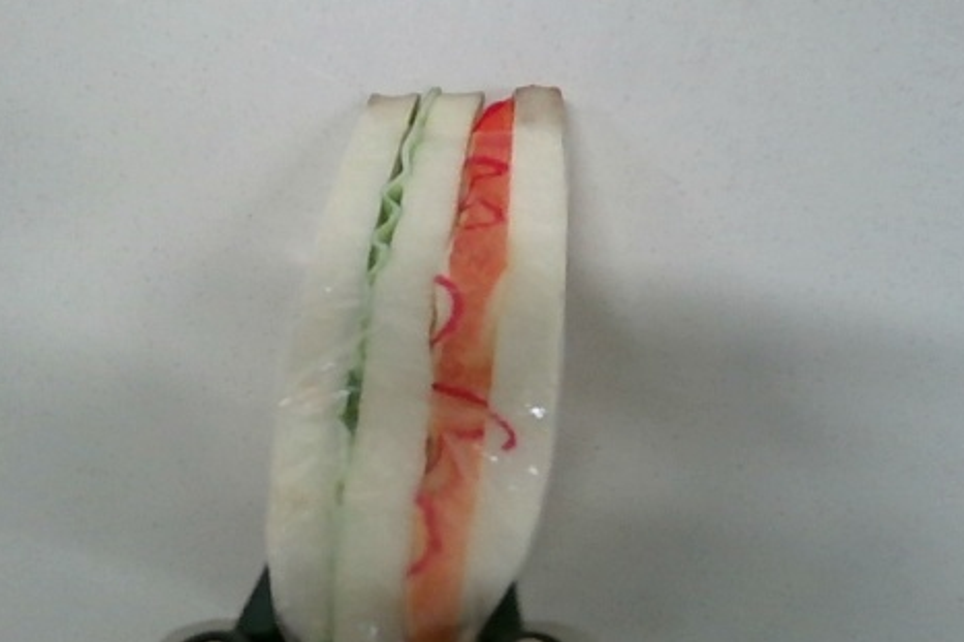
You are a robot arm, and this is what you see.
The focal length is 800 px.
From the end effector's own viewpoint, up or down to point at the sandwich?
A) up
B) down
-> A)
